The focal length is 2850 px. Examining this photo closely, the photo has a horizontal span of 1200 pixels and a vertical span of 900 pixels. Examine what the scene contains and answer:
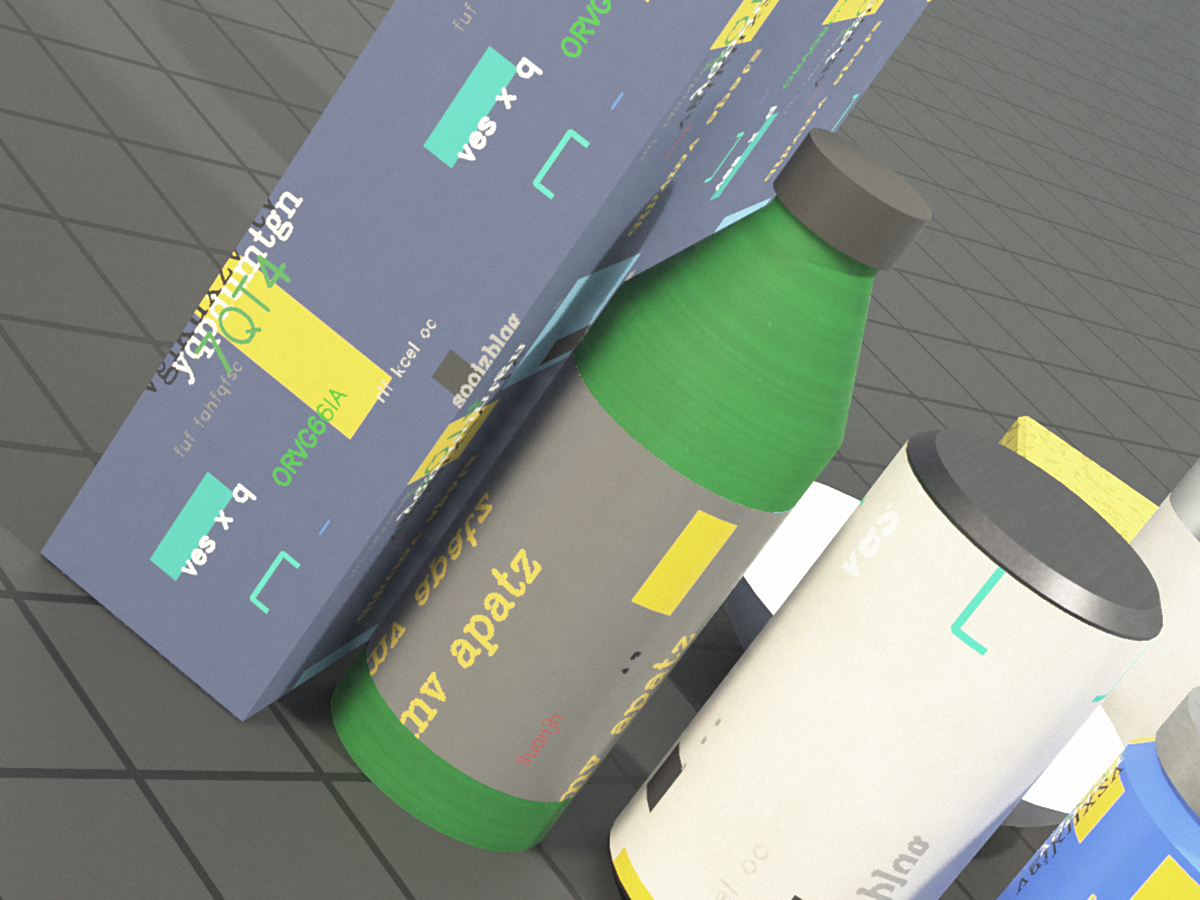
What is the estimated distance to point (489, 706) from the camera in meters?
0.59

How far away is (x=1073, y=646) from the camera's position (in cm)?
57.4

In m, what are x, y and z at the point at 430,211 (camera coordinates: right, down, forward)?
(-0.033, -0.046, 0.553)

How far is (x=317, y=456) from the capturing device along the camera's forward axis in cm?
57.1

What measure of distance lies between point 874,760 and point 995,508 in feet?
0.19

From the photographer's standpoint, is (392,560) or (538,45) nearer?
(538,45)

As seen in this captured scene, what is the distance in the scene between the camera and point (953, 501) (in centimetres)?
57.6

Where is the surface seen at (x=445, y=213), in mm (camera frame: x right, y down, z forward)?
(-30, -46, 552)

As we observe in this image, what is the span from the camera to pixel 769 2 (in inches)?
21.51

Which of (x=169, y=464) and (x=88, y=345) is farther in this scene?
(x=88, y=345)

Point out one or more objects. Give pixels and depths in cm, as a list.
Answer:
- can (898,691): 58.0 cm

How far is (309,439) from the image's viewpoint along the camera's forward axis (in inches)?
22.48

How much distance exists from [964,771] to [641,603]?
0.247 feet

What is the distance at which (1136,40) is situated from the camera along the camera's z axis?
85.82 inches

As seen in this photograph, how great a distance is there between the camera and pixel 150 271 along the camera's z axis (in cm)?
74.8

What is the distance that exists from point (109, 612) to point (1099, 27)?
1.64 m

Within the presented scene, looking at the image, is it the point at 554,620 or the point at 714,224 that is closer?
the point at 554,620

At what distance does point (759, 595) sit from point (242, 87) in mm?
283
